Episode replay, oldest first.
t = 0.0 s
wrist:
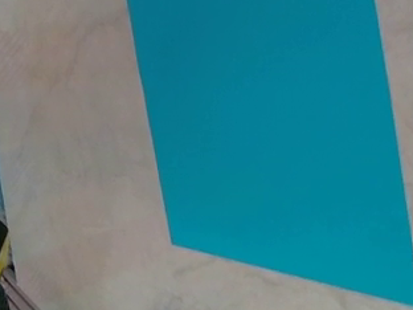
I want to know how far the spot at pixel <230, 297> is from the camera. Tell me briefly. Roughly 13.2 inches.
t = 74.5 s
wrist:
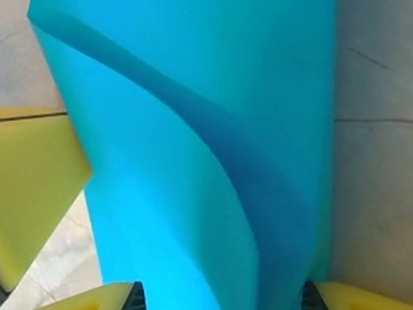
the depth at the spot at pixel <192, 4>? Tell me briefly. 3.5 inches.
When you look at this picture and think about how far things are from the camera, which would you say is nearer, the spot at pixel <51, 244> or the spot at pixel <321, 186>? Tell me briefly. The spot at pixel <321, 186> is closer to the camera.
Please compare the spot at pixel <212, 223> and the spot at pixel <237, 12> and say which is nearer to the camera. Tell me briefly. That would be the spot at pixel <237, 12>.
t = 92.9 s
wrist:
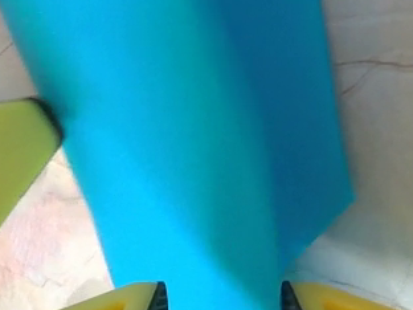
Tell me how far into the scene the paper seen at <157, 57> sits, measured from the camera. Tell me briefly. I'd estimate 4.1 inches.
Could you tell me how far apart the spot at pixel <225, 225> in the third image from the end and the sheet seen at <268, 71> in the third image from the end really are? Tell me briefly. It comes to 4.2 inches.
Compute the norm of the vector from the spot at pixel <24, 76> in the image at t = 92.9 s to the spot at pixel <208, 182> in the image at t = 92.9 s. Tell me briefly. Best guess: 3.0 inches.
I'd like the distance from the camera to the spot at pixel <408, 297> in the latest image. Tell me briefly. It's roughly 4.0 inches from the lens.
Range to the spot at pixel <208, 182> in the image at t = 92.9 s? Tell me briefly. The depth is 4.4 inches.
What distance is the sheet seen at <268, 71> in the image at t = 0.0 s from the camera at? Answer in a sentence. The camera is 10.4 inches from the sheet seen at <268, 71> in the image at t = 0.0 s.
